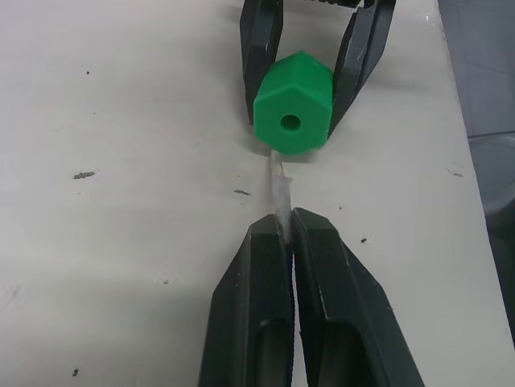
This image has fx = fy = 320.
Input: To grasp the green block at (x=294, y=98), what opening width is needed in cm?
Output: 3 centimeters.
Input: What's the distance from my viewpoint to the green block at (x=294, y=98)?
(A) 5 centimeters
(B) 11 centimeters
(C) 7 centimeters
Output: B
